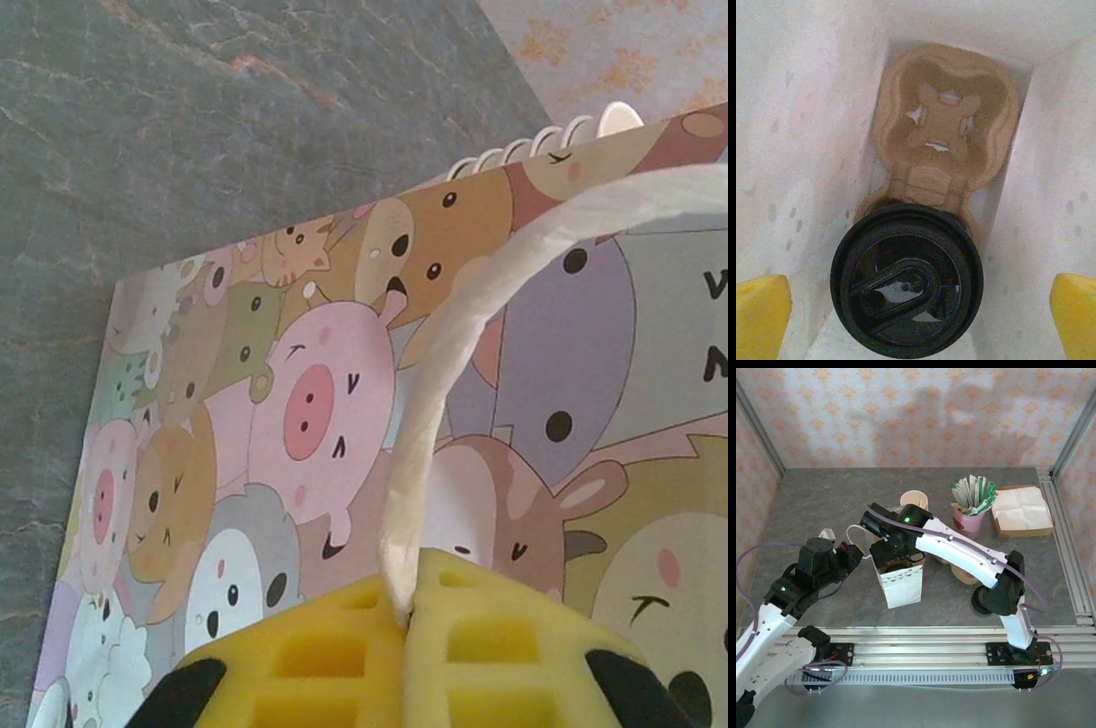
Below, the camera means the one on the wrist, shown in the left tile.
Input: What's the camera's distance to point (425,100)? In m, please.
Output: 0.491 m
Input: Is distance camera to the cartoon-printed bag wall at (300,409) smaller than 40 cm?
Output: yes
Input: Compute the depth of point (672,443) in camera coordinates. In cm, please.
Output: 9.9 cm
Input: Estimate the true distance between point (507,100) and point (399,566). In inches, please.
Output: 24.3 in
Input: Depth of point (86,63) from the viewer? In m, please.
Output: 0.290 m
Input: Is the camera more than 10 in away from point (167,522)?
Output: no
